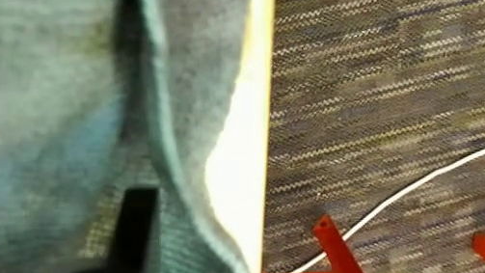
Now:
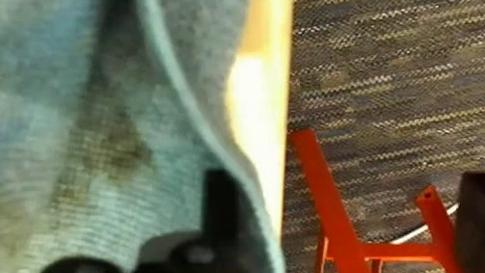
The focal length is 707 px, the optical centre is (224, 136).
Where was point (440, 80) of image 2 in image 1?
[328, 113]
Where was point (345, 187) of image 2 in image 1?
hidden
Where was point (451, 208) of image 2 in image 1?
[345, 235]
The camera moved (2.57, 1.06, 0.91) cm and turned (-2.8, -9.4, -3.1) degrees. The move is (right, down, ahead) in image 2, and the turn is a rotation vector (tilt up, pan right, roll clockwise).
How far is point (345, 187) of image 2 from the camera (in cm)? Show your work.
Same point in image 1: hidden, so can't triangulate
Depth by eye ≈ 138.6 cm
